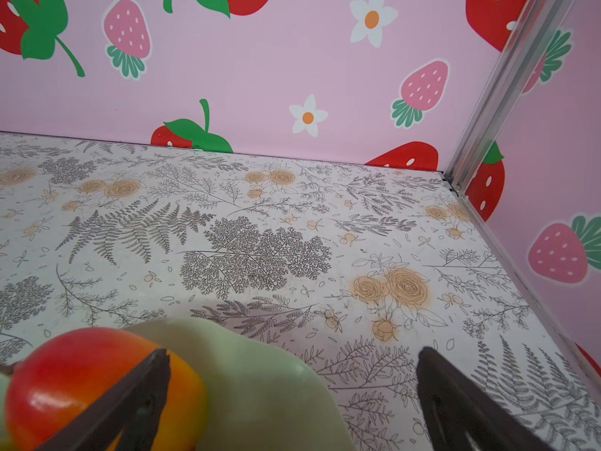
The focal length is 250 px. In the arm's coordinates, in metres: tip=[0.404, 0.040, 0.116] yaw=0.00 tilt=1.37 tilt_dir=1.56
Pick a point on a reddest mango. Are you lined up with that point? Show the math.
Reddest mango: pixel (65, 382)
Spot straight below the gripper: (283, 415)
Gap right in the picture ≈ -0.083 m
Gap up in the picture ≈ -0.003 m
Picture right, in the arm's axes = (cos(yaw), sin(yaw)) = (cos(0.00), sin(0.00)) = (1.000, 0.000)
Picture up, in the arm's axes = (-sin(yaw), cos(yaw)) = (0.000, 1.000)
Move = gap right × picture right + gap up × picture up = -0.083 × (1.000, 0.000) + (-0.003) × (0.000, 1.000) = (-0.083, -0.003) m
Goal = tip + move = (0.404, 0.040) + (-0.083, -0.003) = (0.321, 0.037) m
Distance to move = √((-0.083)² + (-0.003)²) = 0.083 m
Lined up (within 0.02 m)? 0.083 ≥ 0.02, so no
